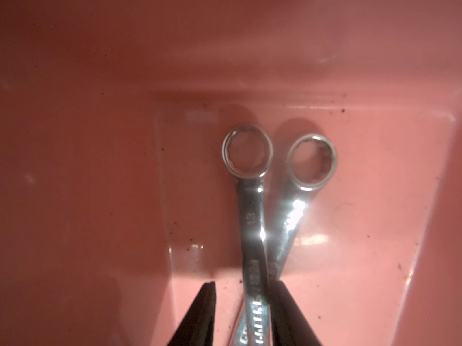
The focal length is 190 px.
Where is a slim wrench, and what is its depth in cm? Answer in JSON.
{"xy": [299, 192], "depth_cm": 9.3}
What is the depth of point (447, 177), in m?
0.091
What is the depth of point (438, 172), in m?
0.091
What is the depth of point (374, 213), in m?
0.097
